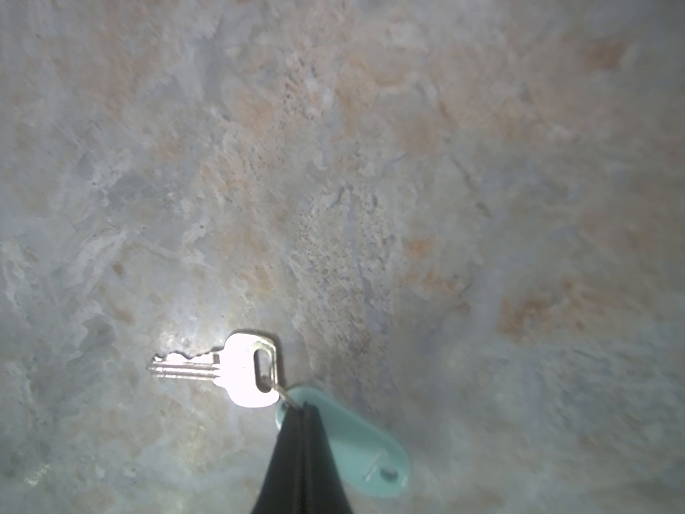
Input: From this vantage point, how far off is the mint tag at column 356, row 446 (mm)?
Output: 99 millimetres
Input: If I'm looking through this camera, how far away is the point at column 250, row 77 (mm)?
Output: 86 millimetres
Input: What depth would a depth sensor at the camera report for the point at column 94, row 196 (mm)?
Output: 96 millimetres
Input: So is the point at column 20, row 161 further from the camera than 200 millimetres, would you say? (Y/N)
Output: N
